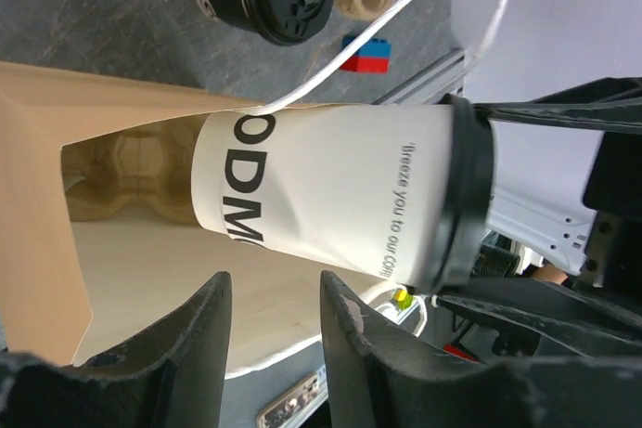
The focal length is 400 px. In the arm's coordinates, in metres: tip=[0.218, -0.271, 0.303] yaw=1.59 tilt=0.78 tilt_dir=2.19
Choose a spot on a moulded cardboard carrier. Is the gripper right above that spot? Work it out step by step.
Moulded cardboard carrier: at (130, 181)
Where the gripper would land: (200, 223)
Error right in the picture ≈ 0.022 m (as if seen from straight overhead; perspective puts the point's pixel left of the landing spot)
Error up in the picture ≈ -0.031 m (as if seen from straight overhead; perspective puts the point's pixel above the landing spot)
Picture right, in the arm's axes = (cos(yaw), sin(yaw)) = (cos(1.59), sin(1.59)) = (-0.019, 1.000)
Picture up, in the arm's axes = (-sin(yaw), cos(yaw)) = (-1.000, -0.019)
Move = error right × picture right + error up × picture up = 0.022 × (-0.019, 1.000) + (-0.031) × (-1.000, -0.019) = (0.031, 0.023) m
Goal = tip + move = (0.218, -0.271) + (0.031, 0.023) = (0.249, -0.248) m
Distance to move = √(0.031² + 0.023²) = 0.039 m
Lined up (within 0.02 m)? 0.039 ≥ 0.02, so no
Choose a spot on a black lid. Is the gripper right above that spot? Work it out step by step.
Black lid: at (469, 190)
Where the gripper would land: (200, 223)
Error right in the picture ≈ 0.056 m
Error up in the picture ≈ 0.031 m
Picture right, in the arm's axes = (cos(yaw), sin(yaw)) = (cos(1.59), sin(1.59)) = (-0.019, 1.000)
Picture up, in the arm's axes = (-sin(yaw), cos(yaw)) = (-1.000, -0.019)
Move = error right × picture right + error up × picture up = 0.056 × (-0.019, 1.000) + 0.031 × (-1.000, -0.019) = (-0.032, 0.055) m
Goal = tip + move = (0.218, -0.271) + (-0.032, 0.055) = (0.186, -0.216) m
Distance to move = √((-0.032)² + 0.055²) = 0.064 m
Lined up (within 0.02 m)? 0.064 ≥ 0.02, so no
